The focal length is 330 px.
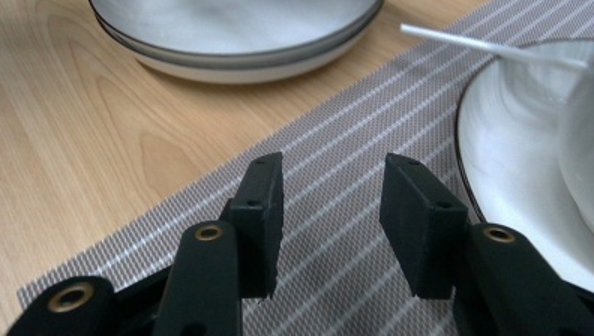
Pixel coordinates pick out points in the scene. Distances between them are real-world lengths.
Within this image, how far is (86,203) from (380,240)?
13.4 cm

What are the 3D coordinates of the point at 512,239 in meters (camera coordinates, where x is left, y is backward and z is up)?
(-0.043, -0.064, -0.014)

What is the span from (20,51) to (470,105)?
27.1 centimetres

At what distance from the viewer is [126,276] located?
0.430ft

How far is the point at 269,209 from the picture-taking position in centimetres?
7.5

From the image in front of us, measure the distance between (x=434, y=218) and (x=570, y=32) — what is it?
0.256m

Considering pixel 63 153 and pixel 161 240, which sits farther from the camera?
pixel 63 153

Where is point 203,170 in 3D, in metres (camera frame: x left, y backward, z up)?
(0.046, -0.160, -0.001)

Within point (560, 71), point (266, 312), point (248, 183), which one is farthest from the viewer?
point (560, 71)

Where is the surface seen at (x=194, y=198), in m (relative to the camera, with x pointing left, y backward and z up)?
(0.047, -0.151, -0.014)

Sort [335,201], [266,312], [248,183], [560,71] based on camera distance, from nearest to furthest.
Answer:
[248,183], [266,312], [335,201], [560,71]

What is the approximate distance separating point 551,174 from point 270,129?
0.448 ft

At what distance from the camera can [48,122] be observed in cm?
17.8

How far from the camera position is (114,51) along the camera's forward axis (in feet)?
0.698

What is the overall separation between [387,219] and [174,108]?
14.0 centimetres

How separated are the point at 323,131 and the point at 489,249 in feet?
0.396

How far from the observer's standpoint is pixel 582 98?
106 millimetres

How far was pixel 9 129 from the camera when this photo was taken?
6.89 inches

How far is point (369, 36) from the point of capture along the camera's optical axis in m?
0.223

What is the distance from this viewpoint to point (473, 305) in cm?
6.3

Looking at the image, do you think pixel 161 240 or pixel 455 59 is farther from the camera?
pixel 455 59

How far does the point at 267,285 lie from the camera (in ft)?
0.248

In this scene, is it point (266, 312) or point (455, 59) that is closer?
point (266, 312)
